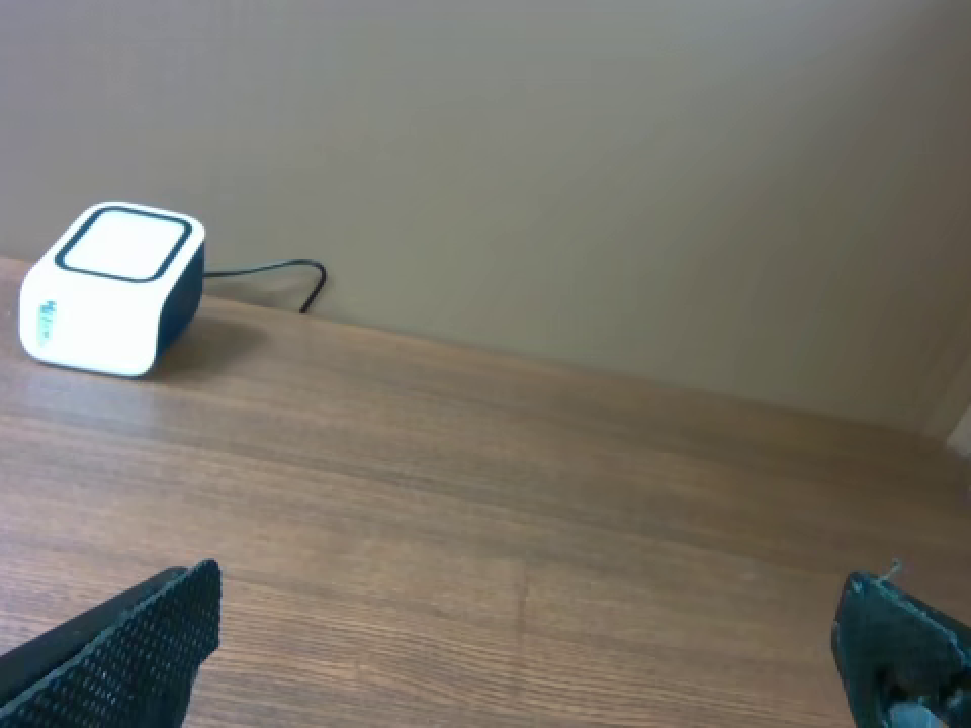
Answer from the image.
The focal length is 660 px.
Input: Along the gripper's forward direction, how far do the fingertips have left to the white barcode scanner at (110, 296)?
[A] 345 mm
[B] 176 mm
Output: A
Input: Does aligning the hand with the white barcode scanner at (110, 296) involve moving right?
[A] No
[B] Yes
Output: A
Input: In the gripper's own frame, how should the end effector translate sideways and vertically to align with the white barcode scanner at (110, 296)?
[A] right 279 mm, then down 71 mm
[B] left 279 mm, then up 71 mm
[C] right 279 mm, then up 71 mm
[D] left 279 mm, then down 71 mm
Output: D
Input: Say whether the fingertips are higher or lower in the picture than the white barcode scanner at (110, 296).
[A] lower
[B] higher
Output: A
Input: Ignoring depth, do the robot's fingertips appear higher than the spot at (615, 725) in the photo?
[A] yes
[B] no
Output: A
